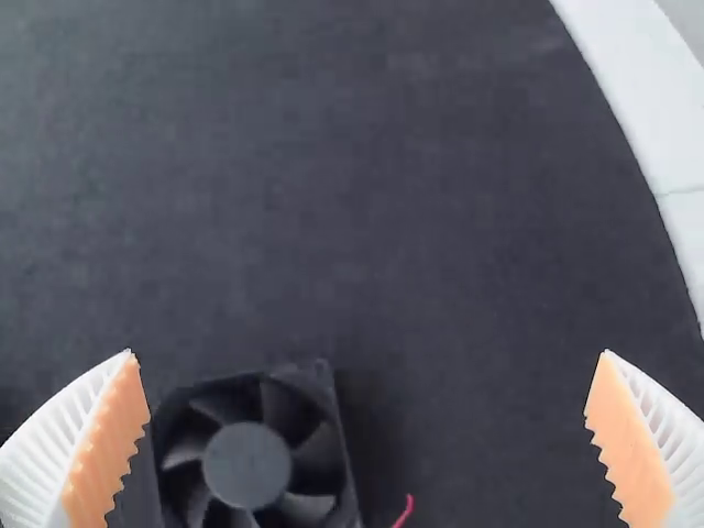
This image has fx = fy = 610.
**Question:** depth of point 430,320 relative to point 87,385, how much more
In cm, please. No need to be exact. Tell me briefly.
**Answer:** The extra depth of point 430,320 over point 87,385 is 20 centimeters.

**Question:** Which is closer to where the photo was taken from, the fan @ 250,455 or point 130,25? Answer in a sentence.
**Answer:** Comparing how far the fan @ 250,455 and point 130,25 are from the camera, the nearer is the fan @ 250,455.

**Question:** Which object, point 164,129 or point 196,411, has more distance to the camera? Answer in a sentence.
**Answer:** Comparing point 196,411 and point 164,129, the more distant object is point 164,129.

